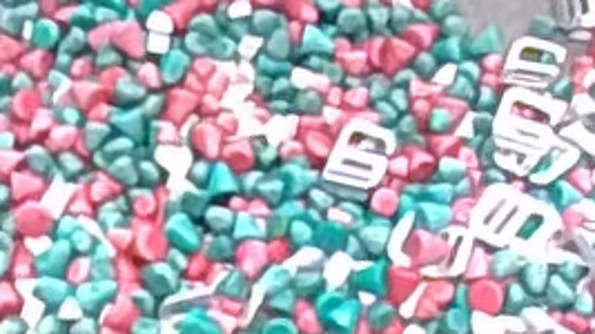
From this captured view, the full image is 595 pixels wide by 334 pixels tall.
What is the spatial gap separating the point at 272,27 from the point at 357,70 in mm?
43

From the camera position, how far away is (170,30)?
22.35 inches

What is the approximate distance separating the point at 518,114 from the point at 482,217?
0.181ft

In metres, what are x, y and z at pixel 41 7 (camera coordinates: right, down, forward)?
(-0.117, -0.073, 0.592)

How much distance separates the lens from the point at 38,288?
19.75 inches

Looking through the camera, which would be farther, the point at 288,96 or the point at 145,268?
the point at 288,96

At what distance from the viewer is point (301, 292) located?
1.648ft

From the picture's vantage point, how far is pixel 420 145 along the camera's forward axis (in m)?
0.541

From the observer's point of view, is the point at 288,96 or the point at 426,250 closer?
the point at 426,250

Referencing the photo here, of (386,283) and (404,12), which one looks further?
(404,12)

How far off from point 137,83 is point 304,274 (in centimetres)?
11.8

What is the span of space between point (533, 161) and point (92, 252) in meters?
0.187

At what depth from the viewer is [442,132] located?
0.544m

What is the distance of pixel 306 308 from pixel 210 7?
15.6cm

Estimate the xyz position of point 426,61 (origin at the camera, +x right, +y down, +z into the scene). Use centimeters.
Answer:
(5.8, -4.8, 56.2)

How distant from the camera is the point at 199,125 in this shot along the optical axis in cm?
55.1

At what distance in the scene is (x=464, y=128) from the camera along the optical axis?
0.544 m

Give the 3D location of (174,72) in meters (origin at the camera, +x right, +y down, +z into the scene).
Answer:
(-0.053, -0.041, 0.560)

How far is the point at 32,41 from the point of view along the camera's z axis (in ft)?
1.922

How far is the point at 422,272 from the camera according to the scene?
505mm

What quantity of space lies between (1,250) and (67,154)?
0.171ft
